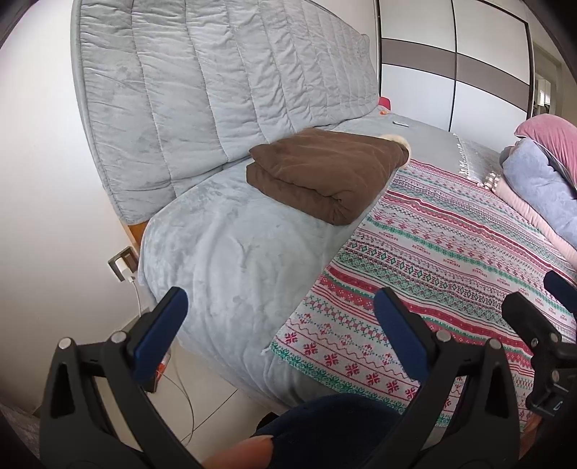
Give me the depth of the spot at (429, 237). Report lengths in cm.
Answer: 36.2 centimetres
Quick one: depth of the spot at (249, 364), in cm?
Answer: 23.8 centimetres
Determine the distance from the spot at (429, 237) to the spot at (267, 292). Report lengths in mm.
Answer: 323 millimetres
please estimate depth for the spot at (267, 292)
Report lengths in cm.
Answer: 30.2 centimetres
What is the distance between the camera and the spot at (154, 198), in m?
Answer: 0.383 metres
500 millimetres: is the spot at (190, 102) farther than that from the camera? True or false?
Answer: false
